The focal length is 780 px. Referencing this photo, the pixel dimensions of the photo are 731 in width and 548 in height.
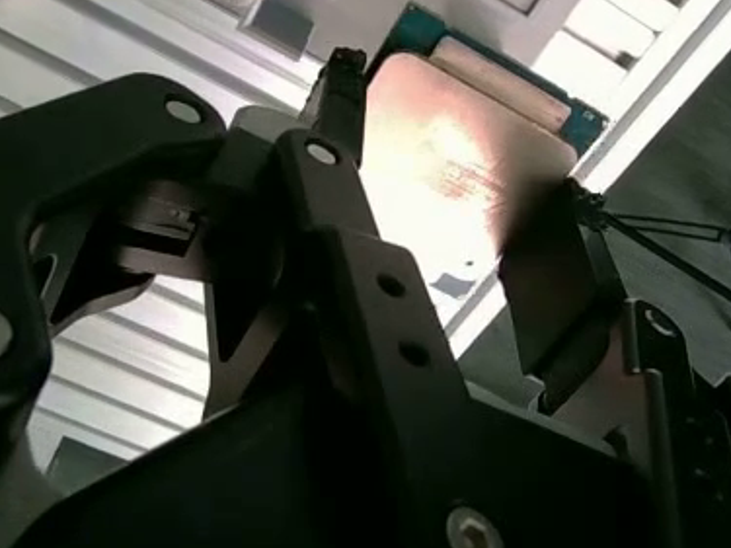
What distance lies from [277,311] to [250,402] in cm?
2.0

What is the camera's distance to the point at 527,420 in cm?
8.9

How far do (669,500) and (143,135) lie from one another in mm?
73

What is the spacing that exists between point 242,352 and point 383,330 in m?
0.028

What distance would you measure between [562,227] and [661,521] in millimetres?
74

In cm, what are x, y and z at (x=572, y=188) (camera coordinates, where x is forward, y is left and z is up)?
(14.6, -4.0, 1.6)

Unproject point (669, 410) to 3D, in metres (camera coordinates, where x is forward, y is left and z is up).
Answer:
(0.093, -0.036, -0.016)

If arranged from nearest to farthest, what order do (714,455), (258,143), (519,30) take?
(714,455), (258,143), (519,30)

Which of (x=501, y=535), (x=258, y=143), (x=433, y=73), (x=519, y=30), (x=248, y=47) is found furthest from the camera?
(x=248, y=47)

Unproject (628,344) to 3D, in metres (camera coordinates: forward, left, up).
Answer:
(0.109, -0.037, -0.010)

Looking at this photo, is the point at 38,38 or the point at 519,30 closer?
the point at 519,30

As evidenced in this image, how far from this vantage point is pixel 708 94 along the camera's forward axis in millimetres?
1269

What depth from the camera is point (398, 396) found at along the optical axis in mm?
73

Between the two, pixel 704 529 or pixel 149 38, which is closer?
pixel 704 529

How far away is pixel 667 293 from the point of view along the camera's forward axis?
5.103 feet

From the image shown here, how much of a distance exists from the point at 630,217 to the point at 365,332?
1.333 metres

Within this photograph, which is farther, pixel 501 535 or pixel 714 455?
pixel 714 455

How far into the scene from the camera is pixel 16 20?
1.317 feet

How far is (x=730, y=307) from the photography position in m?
1.559

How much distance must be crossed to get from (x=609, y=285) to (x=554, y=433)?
0.149ft

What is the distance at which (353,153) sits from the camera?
0.377 feet

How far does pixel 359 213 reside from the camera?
3.89 inches

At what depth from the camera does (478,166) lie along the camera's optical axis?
0.145m
